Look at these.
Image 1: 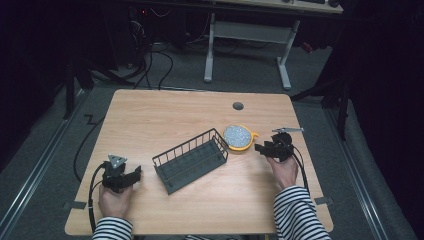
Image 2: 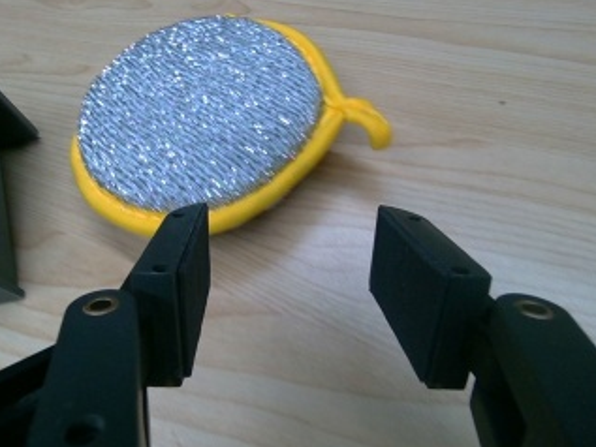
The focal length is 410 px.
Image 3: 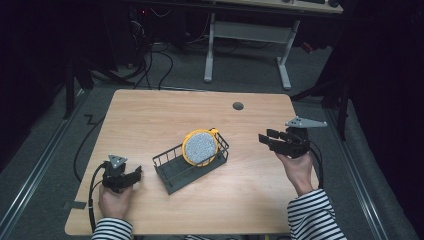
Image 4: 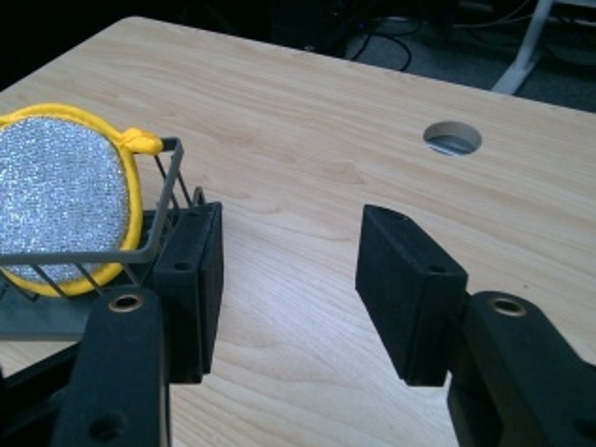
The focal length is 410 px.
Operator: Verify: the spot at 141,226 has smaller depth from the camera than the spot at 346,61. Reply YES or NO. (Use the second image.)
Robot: YES
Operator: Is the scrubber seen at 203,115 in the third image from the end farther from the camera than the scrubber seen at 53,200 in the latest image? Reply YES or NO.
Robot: NO
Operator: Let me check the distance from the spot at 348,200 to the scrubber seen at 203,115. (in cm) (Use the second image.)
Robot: 6.8
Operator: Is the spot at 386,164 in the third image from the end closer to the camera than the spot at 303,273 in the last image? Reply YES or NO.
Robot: YES
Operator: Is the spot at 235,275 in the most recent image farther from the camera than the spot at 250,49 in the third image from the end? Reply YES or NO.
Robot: YES
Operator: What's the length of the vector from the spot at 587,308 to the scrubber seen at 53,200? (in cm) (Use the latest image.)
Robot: 33.8
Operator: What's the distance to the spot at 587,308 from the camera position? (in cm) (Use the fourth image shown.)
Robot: 27.5
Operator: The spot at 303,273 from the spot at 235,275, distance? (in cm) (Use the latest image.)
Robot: 5.1
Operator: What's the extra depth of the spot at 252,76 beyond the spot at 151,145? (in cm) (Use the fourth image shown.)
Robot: 26.5
